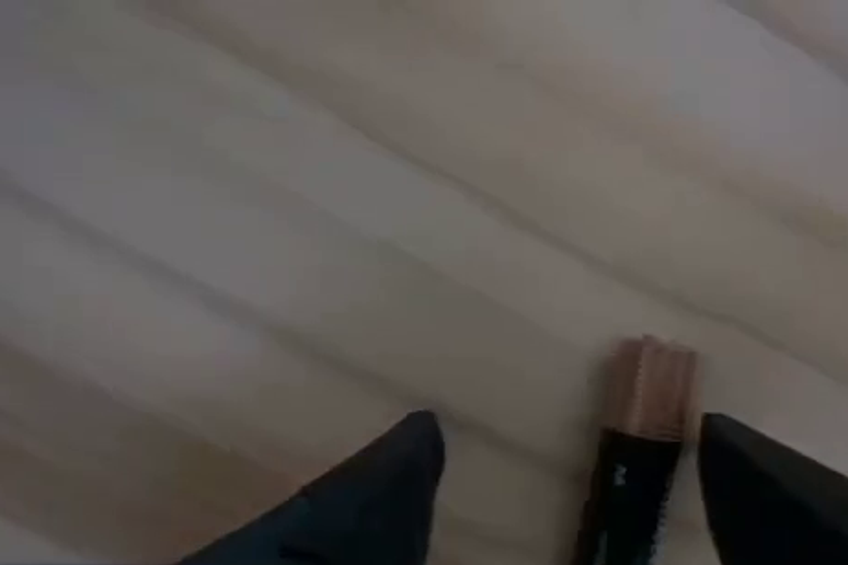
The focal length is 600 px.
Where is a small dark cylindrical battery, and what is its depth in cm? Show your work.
Position in the image: (635, 461)
Edges: (581, 517), (656, 535)
Span in the image = sqrt((656 - 581)**2 + (535 - 517)**2) = 77 px
True span ~ 1.2 cm
Distance from the camera = focal length * true span / span in the image = 600 * 1.2 / 77 = 9.4 cm
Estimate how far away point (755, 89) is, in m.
0.101
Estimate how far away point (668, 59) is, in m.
0.099
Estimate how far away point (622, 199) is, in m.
0.100
